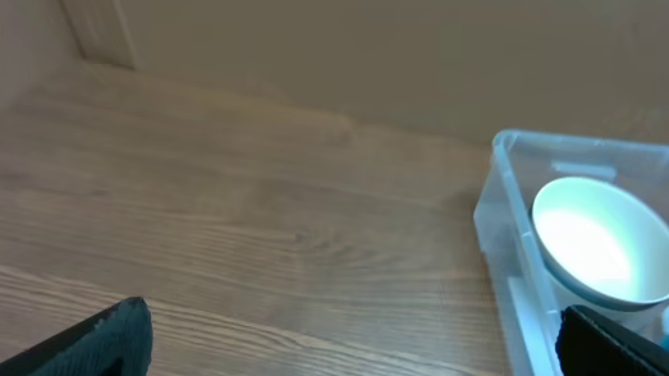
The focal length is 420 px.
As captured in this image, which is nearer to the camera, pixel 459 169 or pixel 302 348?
pixel 302 348

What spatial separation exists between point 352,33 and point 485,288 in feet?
1.274

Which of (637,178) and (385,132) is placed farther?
(385,132)

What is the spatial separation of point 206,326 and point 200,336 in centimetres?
1.2

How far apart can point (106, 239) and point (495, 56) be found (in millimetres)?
556

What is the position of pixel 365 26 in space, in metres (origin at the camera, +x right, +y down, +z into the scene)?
(0.044, -0.226, 0.571)

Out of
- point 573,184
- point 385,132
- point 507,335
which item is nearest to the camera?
point 507,335

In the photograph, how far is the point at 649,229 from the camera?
0.480 m

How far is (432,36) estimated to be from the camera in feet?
1.835

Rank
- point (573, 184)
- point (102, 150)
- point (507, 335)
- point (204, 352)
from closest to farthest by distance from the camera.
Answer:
point (204, 352) → point (507, 335) → point (573, 184) → point (102, 150)

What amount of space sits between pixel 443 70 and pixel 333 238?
29.3 centimetres

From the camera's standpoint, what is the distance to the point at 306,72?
2.146 ft

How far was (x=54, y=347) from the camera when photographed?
73mm

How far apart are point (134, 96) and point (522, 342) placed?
663mm

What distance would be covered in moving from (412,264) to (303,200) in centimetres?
16.9

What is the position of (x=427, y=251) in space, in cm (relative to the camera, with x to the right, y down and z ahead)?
(12.3, 8.2, 54.0)

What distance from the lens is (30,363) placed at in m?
0.067

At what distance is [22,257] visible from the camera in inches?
19.32

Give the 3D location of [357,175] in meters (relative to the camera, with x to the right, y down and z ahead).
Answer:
(0.035, -0.018, 0.613)

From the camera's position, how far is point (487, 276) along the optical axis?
521 mm

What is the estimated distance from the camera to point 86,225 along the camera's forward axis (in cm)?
52.3

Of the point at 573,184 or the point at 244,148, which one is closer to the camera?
the point at 573,184

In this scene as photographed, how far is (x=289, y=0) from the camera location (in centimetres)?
56.7
